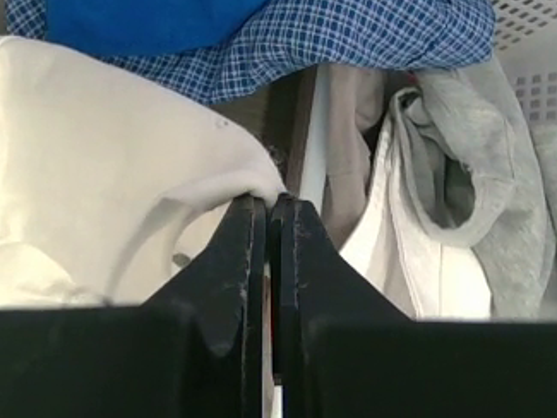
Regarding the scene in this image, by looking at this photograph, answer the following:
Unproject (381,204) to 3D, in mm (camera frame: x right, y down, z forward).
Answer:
(56, -3, 368)

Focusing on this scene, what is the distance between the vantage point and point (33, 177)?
310mm

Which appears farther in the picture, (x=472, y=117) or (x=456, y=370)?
(x=472, y=117)

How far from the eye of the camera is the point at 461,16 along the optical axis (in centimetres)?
35.3

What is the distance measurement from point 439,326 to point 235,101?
0.43 meters

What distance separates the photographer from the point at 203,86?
372 mm

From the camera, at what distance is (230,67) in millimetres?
359

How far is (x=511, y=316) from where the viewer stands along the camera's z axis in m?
0.40

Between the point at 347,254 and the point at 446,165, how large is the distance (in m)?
0.09

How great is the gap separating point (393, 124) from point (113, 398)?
379 mm

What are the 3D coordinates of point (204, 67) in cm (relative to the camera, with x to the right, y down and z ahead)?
(-4.2, -8.0, 37.5)

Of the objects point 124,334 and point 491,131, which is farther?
point 491,131

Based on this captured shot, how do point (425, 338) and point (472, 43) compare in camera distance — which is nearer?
point (425, 338)

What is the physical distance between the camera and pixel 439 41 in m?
0.35

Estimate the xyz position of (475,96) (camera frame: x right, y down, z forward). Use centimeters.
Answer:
(11.2, -6.4, 37.6)

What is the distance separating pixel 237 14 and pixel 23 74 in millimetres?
120

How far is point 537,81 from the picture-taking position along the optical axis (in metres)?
0.54

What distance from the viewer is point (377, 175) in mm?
369

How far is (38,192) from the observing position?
12.35 inches

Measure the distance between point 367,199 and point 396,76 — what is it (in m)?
0.10
